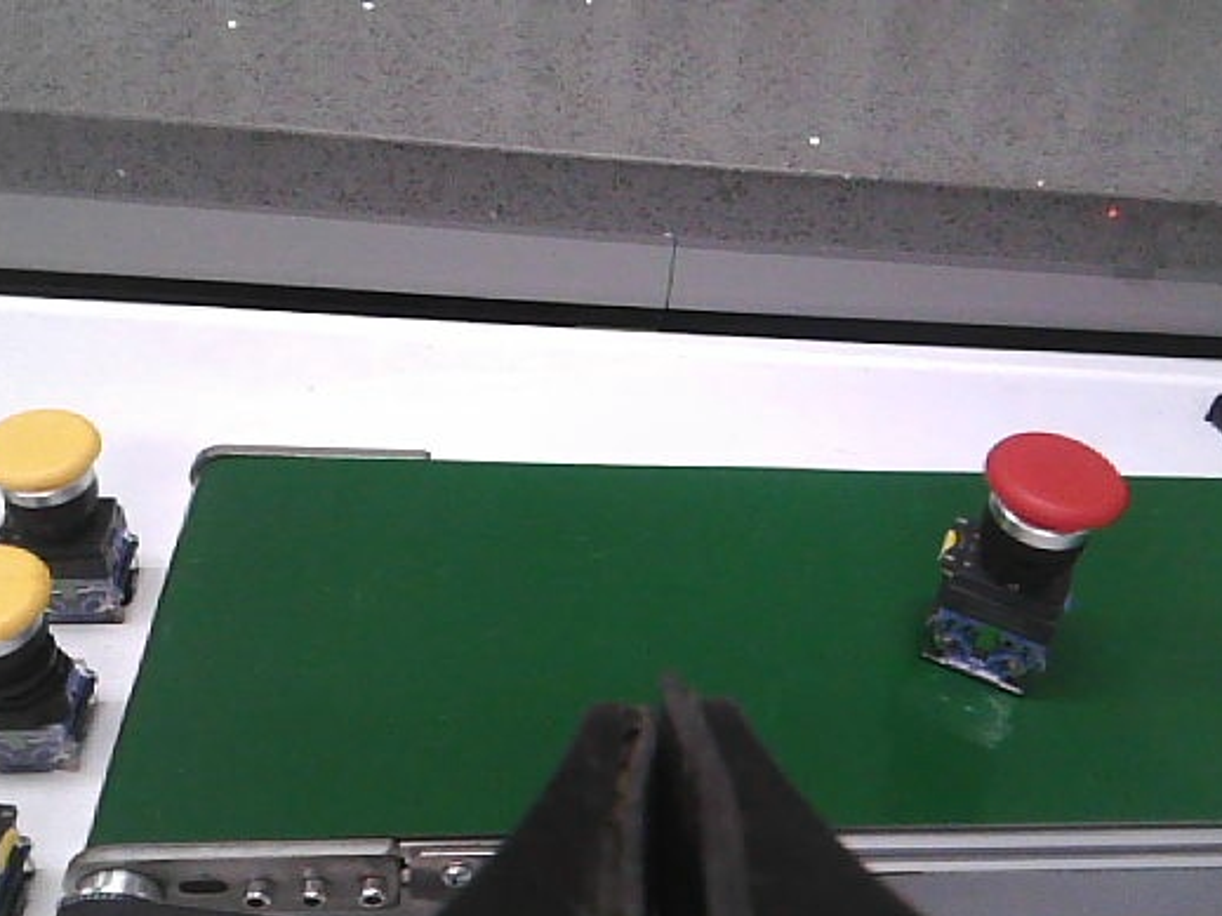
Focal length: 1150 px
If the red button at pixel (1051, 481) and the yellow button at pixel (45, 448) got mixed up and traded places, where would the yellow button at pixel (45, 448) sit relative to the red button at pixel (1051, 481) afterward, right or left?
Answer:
right
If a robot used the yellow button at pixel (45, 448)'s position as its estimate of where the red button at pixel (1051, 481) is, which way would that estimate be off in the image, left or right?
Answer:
left
